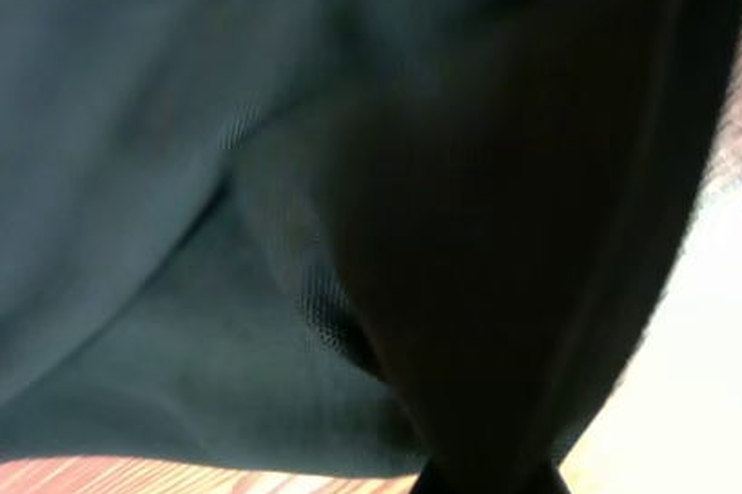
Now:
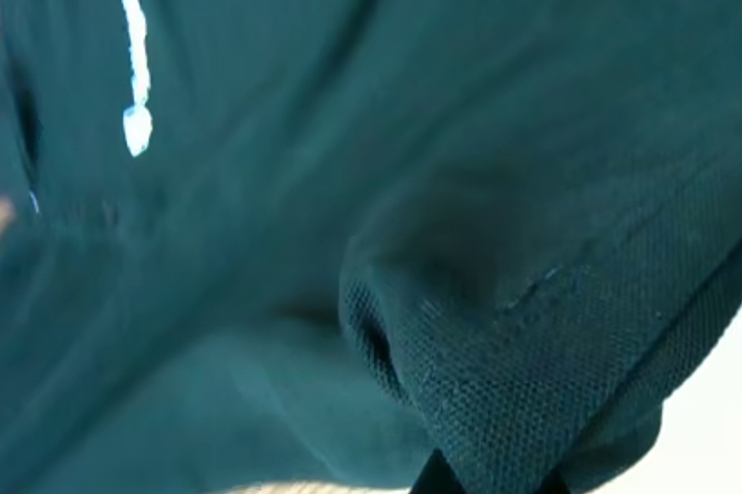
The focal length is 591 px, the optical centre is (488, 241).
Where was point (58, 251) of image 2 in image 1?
out of view
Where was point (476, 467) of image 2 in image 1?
on the gripper
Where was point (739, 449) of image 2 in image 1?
out of view
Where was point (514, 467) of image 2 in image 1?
on the gripper
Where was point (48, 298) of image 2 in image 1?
out of view
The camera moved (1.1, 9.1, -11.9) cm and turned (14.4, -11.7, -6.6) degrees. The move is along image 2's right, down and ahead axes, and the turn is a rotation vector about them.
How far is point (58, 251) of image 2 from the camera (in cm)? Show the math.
Same point in image 1: out of view, so can't triangulate
Estimated depth ≈ 40.7 cm
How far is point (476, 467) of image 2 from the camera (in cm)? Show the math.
Same point in image 1: it moves with the camera, so can't triangulate
Estimated depth ≈ 7.6 cm
